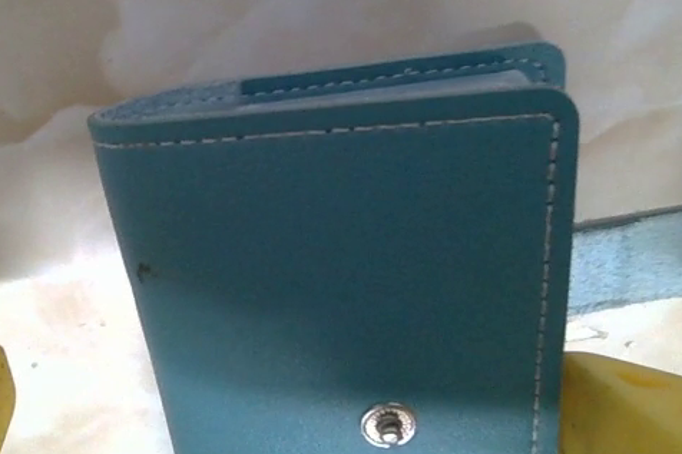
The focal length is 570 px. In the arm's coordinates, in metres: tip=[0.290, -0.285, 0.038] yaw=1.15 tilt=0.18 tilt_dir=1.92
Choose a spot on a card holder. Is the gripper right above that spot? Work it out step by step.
Card holder: pixel (344, 238)
Going straight down, the gripper lands at: (277, 376)
Offset right in the image ≈ 0.009 m
Offset up in the image ≈ 0.028 m
Image right, in the arm's axes = (cos(yaw), sin(yaw)) = (cos(1.15), sin(1.15)) = (0.408, 0.913)
Image up, in the arm's axes = (-sin(yaw), cos(yaw)) = (-0.913, 0.408)
Move = offset right × image right + offset up × image up = 0.009 × (0.408, 0.913) + 0.028 × (-0.913, 0.408) = (-0.022, 0.020) m
New position = tip + move = (0.290, -0.285) + (-0.022, 0.020) = (0.268, -0.265) m
Length of the move = √((-0.022)² + 0.020²) = 0.030 m
Lined up (within 0.02 m)? 0.030 ≥ 0.02, so no
